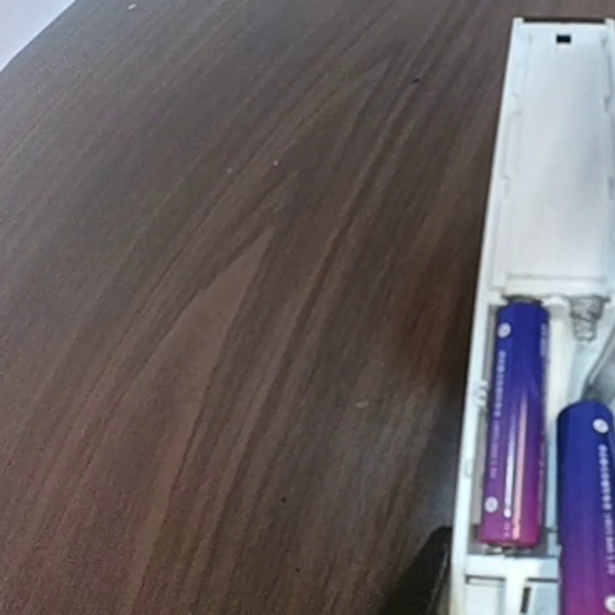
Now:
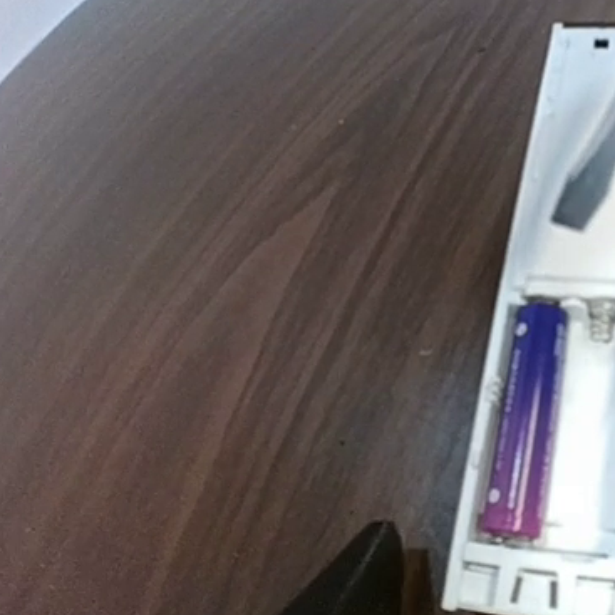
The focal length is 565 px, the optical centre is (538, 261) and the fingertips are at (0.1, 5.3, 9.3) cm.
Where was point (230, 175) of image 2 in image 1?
[168, 223]
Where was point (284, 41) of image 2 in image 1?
[222, 78]
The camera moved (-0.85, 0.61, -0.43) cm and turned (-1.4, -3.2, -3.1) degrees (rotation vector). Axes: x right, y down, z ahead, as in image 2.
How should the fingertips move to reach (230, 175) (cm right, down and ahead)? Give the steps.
Same point in image 1: (168, 223)
Lens distortion: too large to triangulate
Estimated depth ≈ 17.4 cm
Right of the camera ≈ -10.7 cm
Down from the camera ≈ -3.0 cm
Offset = (right, down, depth) - fingertips = (-10.7, -3.0, 17.4) - (0.1, 5.3, 9.3) = (-10.8, -8.3, 8.1) cm
Is that point where the fingertips would close? no
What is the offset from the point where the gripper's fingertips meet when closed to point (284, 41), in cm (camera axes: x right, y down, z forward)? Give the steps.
Same point in image 1: (222, 78)
Lens distortion: too large to triangulate
Estimated depth ≈ 22.1 cm
Right of the camera ≈ -11.3 cm
Down from the camera ≈ -9.8 cm
Offset = (right, down, depth) - fingertips = (-11.3, -9.8, 22.1) - (0.1, 5.3, 9.3) = (-11.4, -15.1, 12.8) cm
Is that point where the fingertips would close? no
